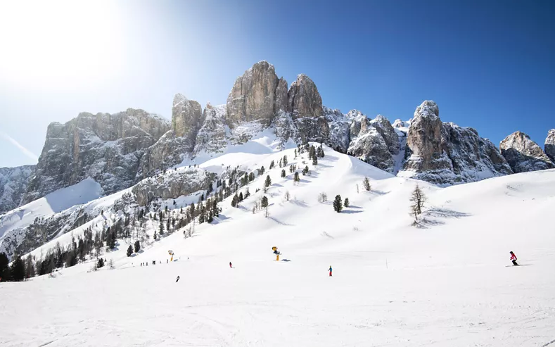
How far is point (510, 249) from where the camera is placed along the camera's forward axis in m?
31.9

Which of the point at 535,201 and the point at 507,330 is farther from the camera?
the point at 535,201

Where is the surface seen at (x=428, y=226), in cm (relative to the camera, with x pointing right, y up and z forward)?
(3006, -1078, 5175)

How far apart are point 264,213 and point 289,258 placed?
37509 mm

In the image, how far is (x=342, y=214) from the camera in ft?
236

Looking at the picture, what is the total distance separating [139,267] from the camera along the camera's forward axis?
133 ft

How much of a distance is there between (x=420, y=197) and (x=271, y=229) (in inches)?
1470

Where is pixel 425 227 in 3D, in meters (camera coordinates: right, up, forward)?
(29.41, -10.89, 51.59)

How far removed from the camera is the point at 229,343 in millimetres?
12168

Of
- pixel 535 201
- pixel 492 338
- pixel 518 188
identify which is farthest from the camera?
pixel 518 188

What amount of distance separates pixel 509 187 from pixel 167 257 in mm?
84306

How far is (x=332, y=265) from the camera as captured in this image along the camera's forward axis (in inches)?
1342

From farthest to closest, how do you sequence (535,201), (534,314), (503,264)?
(535,201)
(503,264)
(534,314)

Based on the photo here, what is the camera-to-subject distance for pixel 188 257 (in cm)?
5411

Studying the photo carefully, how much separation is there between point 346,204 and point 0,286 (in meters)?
68.7

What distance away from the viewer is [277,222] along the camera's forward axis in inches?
2837

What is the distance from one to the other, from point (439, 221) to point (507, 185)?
24.7 meters

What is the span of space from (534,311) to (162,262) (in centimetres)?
6095

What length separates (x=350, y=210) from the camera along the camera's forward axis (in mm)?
73869

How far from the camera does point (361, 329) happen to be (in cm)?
1244

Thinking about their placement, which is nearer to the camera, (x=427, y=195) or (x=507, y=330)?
(x=507, y=330)

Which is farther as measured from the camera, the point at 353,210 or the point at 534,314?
the point at 353,210

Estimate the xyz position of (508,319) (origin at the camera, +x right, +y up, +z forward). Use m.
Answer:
(10.65, -6.76, 11.91)
